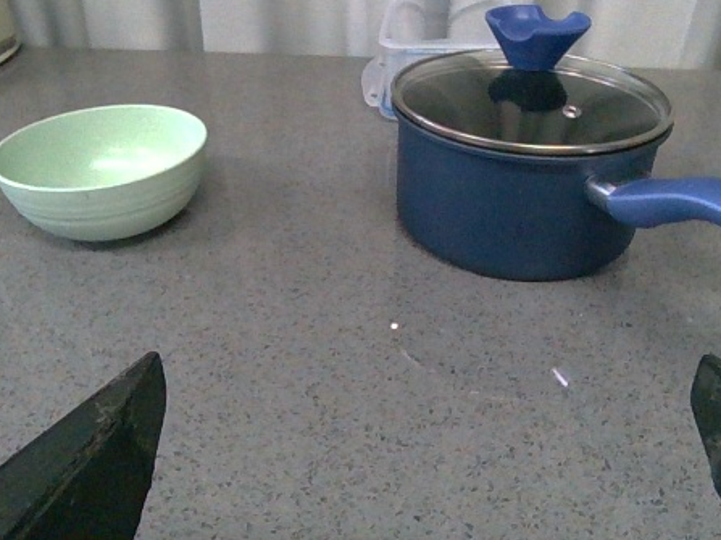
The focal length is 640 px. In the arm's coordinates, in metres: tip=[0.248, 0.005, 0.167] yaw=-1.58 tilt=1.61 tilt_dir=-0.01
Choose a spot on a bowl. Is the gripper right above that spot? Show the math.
Bowl: at (99, 171)
Spot straight below the gripper: below the image
Error right in the image ≈ -0.205 m
Error up in the image ≈ 0.349 m
Image right, in the arm's axes = (cos(yaw), sin(yaw)) = (cos(-1.58), sin(-1.58)) = (-0.009, -1.000)
Image up, in the arm's axes = (-sin(yaw), cos(yaw)) = (1.000, -0.009)
Move = error right × image right + error up × image up = -0.205 × (-0.009, -1.000) + 0.349 × (1.000, -0.009) = (0.351, 0.202) m
Goal = tip + move = (0.248, 0.005) + (0.351, 0.202) = (0.599, 0.207) m
Distance to move = √(0.351² + 0.202²) = 0.405 m
Lined up (within 0.02 m)? 0.405 ≥ 0.02, so no
